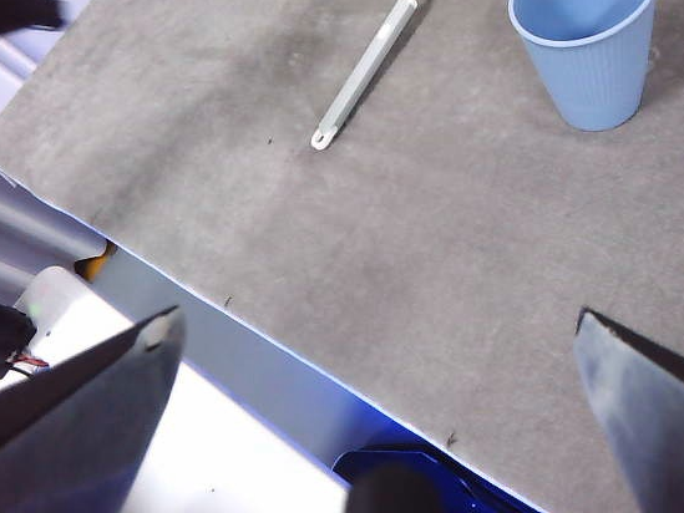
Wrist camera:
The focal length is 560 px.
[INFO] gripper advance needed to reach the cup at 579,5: 258 millimetres
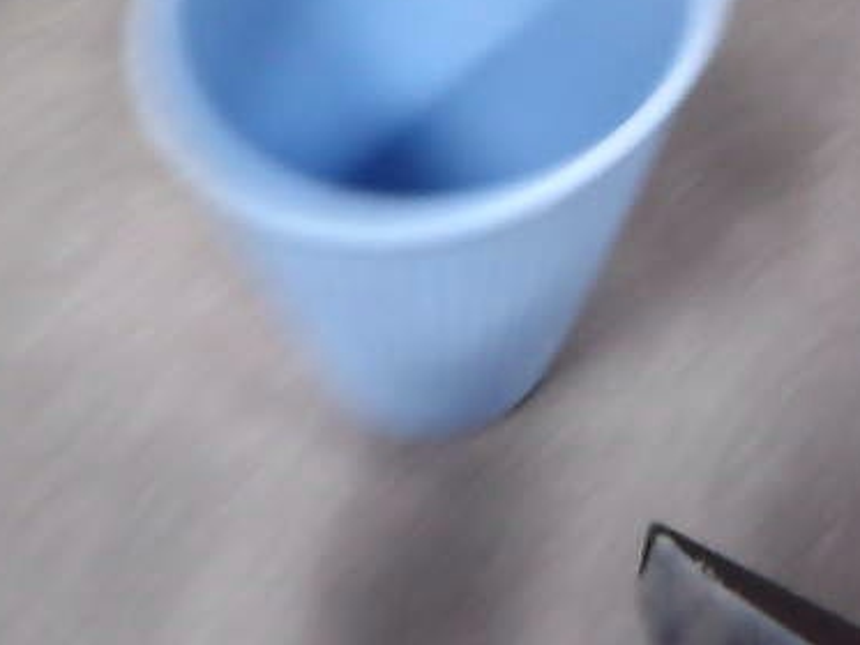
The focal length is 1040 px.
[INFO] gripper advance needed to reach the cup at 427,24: 65 millimetres
